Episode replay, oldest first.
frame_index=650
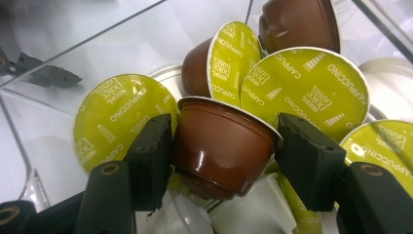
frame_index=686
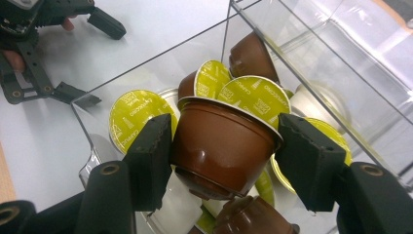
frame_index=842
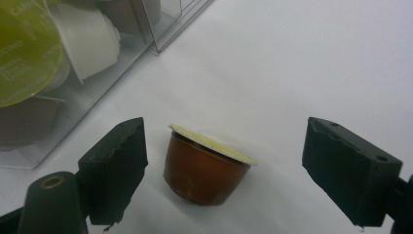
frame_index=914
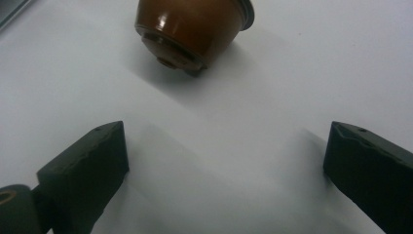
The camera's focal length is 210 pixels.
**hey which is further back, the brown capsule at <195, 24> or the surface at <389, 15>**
The surface at <389, 15>

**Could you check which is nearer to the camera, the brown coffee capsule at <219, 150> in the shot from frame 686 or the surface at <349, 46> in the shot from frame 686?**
The brown coffee capsule at <219, 150> in the shot from frame 686

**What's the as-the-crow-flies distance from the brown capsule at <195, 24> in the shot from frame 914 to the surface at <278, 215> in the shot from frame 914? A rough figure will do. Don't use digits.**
Three inches

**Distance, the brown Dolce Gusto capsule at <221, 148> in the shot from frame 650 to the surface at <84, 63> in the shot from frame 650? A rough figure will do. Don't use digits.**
Seven inches

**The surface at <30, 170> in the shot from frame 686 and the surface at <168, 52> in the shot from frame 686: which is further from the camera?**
The surface at <30, 170> in the shot from frame 686

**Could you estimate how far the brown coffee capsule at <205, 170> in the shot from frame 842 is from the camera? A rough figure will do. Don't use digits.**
Four inches

